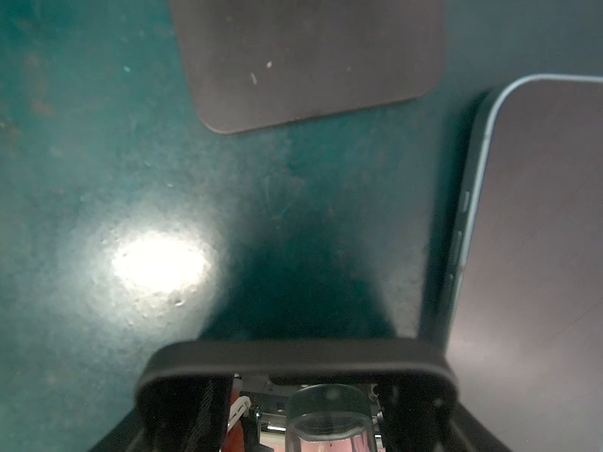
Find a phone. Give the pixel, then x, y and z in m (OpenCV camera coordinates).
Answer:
(548, 256), at (0.083, 0.010, 0.088)

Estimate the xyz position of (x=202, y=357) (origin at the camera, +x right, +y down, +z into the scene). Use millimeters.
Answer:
(-23, 29, 60)

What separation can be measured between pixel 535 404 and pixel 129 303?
15.7cm

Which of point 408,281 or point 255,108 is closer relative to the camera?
point 255,108

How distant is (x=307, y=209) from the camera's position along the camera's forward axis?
0.275ft

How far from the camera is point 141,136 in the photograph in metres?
0.076

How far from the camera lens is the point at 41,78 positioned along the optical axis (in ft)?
0.233

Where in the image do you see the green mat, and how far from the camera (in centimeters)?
(40,196), 7.9 centimeters

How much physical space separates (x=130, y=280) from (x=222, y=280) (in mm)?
32

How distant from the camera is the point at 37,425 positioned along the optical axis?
0.100 metres

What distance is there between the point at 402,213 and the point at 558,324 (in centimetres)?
7.0

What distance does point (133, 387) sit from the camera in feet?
0.319

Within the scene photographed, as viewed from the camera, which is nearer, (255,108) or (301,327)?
(255,108)

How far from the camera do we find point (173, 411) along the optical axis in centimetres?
6.7

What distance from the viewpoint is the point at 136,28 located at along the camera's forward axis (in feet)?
0.227

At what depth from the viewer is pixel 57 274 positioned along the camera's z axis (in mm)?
85

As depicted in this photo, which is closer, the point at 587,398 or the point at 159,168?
the point at 159,168

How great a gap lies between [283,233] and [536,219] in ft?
0.271

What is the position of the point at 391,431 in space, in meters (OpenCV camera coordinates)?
(0.028, 0.061, 0.083)
